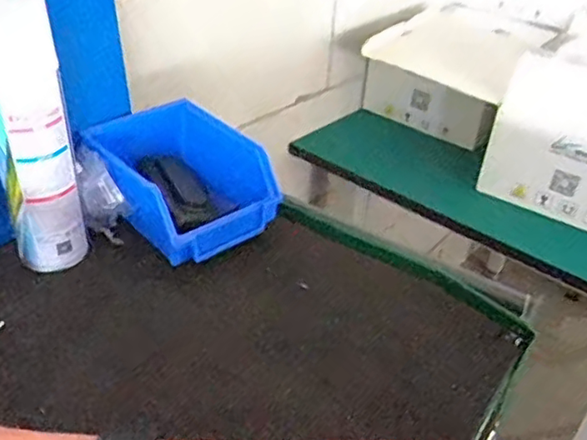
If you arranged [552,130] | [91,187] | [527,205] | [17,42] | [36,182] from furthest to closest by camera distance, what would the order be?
[552,130]
[527,205]
[91,187]
[36,182]
[17,42]

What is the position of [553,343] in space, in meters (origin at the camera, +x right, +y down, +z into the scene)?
(0.598, 0.285, 1.421)

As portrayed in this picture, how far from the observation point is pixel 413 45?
105.8 centimetres

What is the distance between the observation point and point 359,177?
0.852 m

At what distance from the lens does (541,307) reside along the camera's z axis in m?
1.289

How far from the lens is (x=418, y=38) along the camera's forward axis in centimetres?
103.6

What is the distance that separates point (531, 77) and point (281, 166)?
41.2 cm

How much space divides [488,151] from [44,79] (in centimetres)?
57.8

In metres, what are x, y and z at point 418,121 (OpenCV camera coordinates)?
(0.202, -0.159, 0.994)

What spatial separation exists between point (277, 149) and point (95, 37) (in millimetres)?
517

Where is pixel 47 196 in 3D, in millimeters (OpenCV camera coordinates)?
(-172, -17, 432)

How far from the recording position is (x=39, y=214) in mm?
439

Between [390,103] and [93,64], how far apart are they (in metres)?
0.602

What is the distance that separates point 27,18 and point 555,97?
0.663 meters

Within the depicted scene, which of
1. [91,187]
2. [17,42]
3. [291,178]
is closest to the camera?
[17,42]

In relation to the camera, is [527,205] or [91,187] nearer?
[91,187]

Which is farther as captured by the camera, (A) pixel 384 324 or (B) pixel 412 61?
(B) pixel 412 61

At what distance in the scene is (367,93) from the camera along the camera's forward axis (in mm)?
1053

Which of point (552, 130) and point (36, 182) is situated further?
point (552, 130)

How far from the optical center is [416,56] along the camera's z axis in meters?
1.068

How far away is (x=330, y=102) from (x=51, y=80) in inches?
24.02

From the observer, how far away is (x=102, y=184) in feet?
1.523

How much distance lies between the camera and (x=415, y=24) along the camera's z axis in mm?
1033
